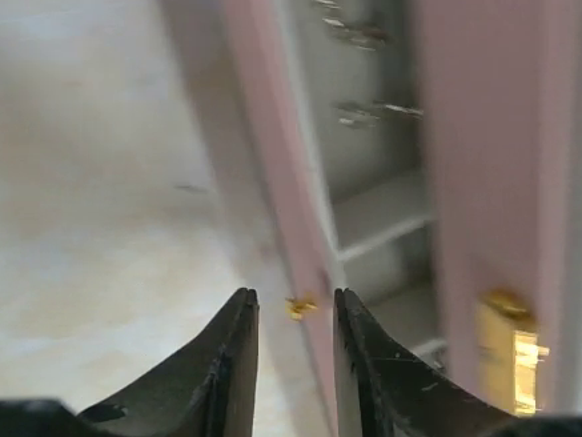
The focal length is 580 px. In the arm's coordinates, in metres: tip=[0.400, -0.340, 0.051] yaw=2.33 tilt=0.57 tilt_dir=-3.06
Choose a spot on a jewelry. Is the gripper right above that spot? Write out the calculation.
Jewelry: at (358, 31)
Going straight down, the gripper lands at: (252, 245)
Offset right in the image ≈ 0.027 m
Offset up in the image ≈ 0.064 m
Image right, in the arm's axes = (cos(yaw), sin(yaw)) = (cos(2.33), sin(2.33)) = (-0.688, 0.725)
Image up, in the arm's axes = (-sin(yaw), cos(yaw)) = (-0.725, -0.688)
Move = offset right × image right + offset up × image up = 0.027 × (-0.688, 0.725) + 0.064 × (-0.725, -0.688) = (-0.065, -0.024) m
New position = tip + move = (0.400, -0.340) + (-0.065, -0.024) = (0.335, -0.364) m
Length of the move = √((-0.065)² + (-0.024)²) = 0.069 m
Lined up (within 0.02 m)? 0.069 ≥ 0.02, so no
